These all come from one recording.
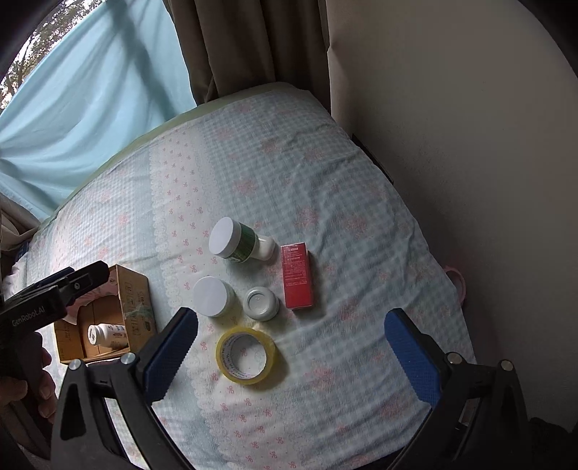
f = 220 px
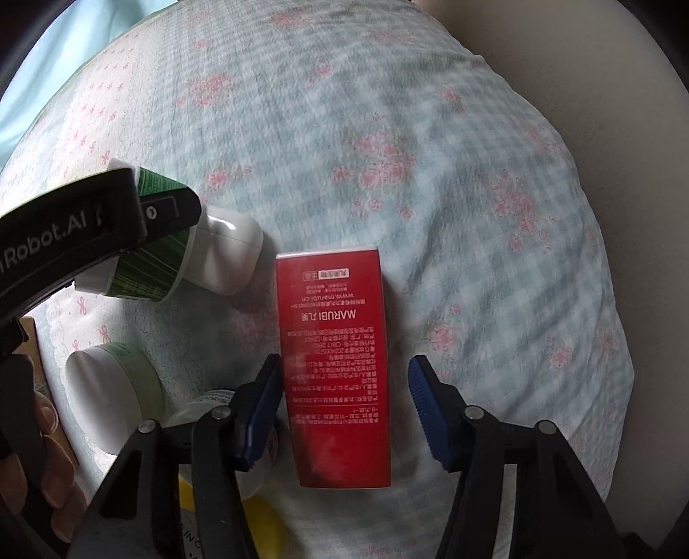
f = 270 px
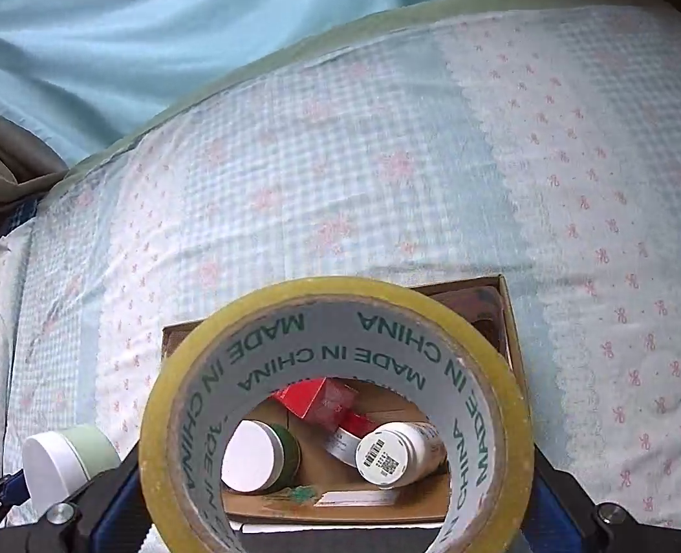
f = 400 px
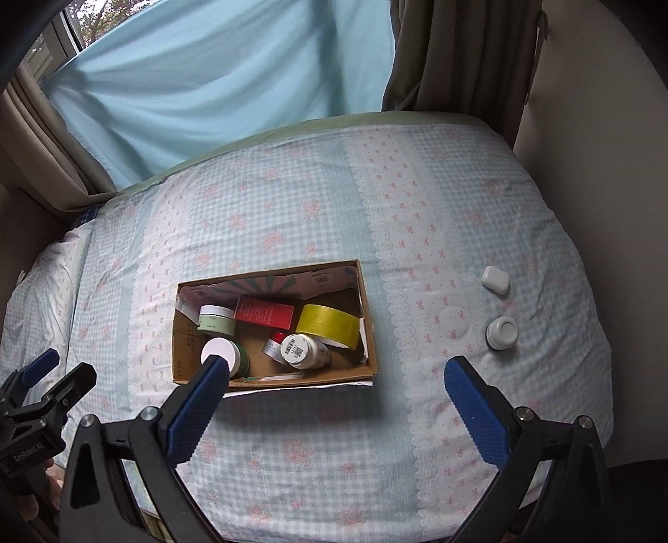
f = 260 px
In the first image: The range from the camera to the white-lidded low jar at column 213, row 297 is 0.346 m.
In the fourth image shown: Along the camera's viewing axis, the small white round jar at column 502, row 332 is 0.351 m out.
